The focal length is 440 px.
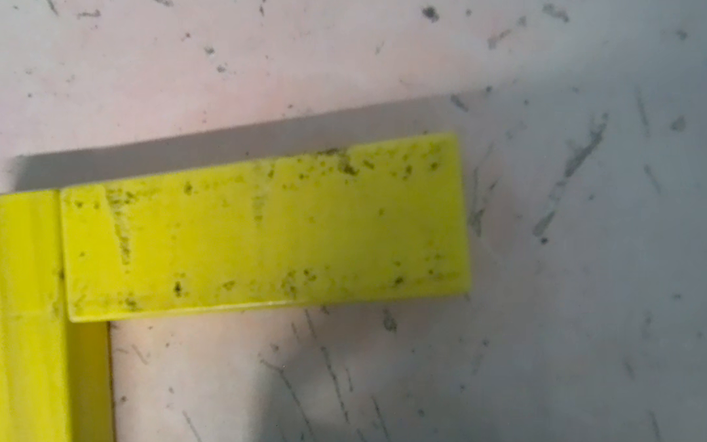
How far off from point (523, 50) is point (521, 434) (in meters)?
0.079

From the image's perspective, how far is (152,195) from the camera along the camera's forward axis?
3.86 inches

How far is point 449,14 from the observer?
0.102m

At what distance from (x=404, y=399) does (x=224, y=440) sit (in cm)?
4.7

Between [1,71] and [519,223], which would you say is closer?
[519,223]

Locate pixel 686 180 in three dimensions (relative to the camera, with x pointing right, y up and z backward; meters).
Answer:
(0.069, 0.008, -0.092)

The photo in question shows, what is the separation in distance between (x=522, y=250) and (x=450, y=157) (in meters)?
0.028

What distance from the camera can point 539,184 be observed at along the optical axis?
0.320 ft

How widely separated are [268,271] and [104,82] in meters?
0.071

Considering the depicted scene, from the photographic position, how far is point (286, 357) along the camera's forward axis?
0.108 metres

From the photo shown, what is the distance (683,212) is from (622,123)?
2.1 cm

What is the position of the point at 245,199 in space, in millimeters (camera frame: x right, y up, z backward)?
(-23, 4, -94)

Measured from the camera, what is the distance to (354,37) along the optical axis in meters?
0.106

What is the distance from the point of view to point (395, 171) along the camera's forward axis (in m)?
0.089

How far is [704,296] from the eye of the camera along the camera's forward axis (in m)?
0.091

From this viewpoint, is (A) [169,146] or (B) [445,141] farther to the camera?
(A) [169,146]

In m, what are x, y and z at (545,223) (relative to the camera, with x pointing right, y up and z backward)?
(0.042, -0.001, -0.097)

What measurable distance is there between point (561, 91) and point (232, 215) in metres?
0.076

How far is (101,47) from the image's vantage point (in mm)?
119

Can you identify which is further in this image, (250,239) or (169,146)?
(169,146)

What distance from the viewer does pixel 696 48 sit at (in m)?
0.092
